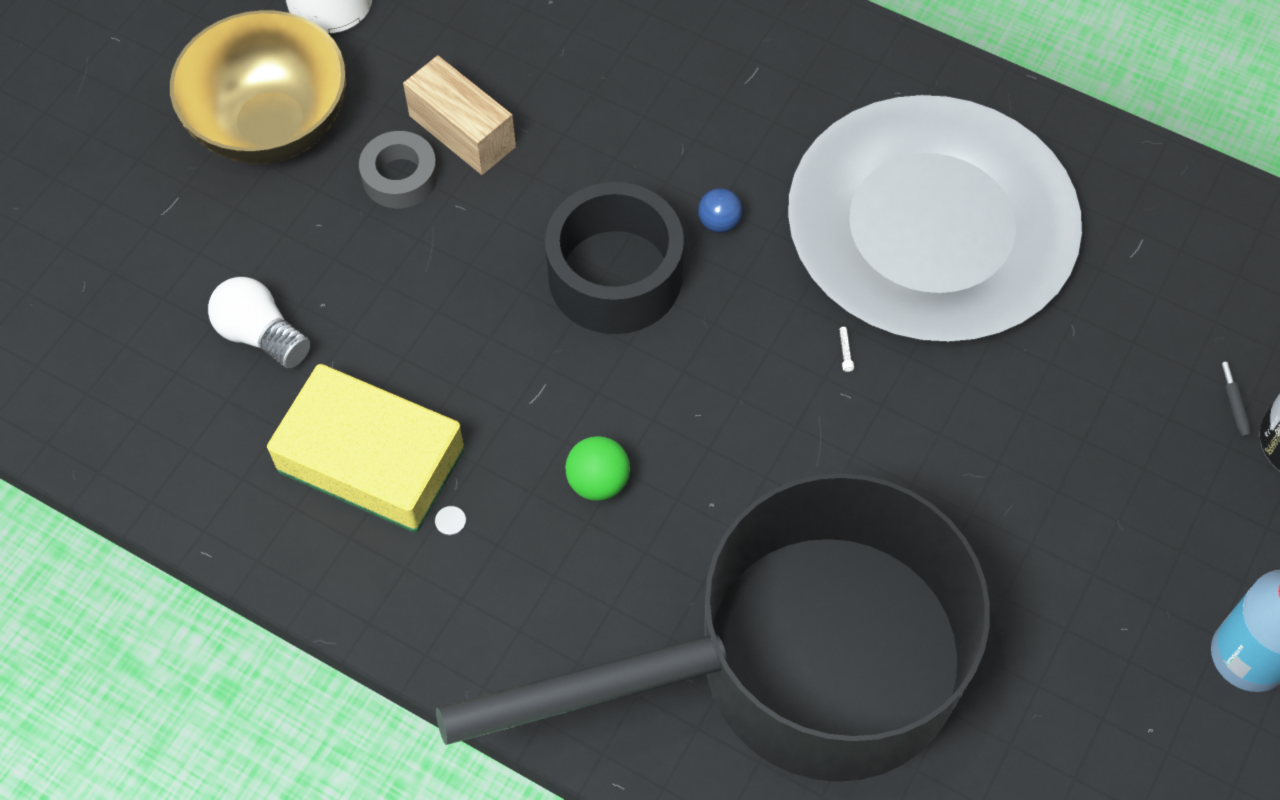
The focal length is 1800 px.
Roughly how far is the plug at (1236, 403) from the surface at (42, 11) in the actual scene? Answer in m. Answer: 0.94 m.
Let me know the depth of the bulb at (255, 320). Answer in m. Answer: 1.23 m.
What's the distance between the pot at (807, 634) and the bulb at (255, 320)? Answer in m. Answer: 0.43 m.
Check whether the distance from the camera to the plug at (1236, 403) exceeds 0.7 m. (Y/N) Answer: Y.
